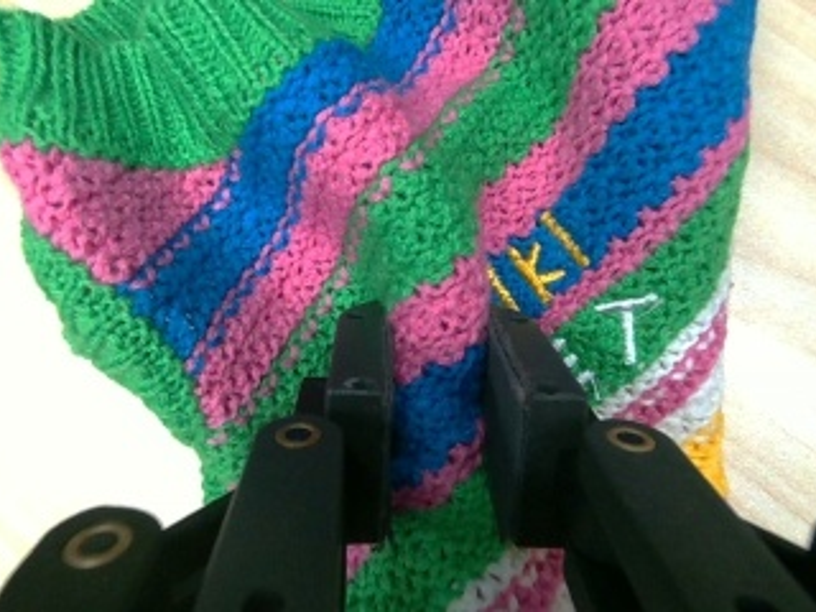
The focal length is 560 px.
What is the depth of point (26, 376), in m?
0.132
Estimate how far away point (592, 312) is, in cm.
9.0
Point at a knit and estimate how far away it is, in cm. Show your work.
Pixel: (284, 159)
Endpoints: (54, 304), (725, 304)
Apparent span = 725 - 54 = 671 px
True span ≈ 11.0 cm
Depth = focal length * true span / apparent span = 560 * 11.0 / 671 = 9.2 cm
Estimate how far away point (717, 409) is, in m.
0.091
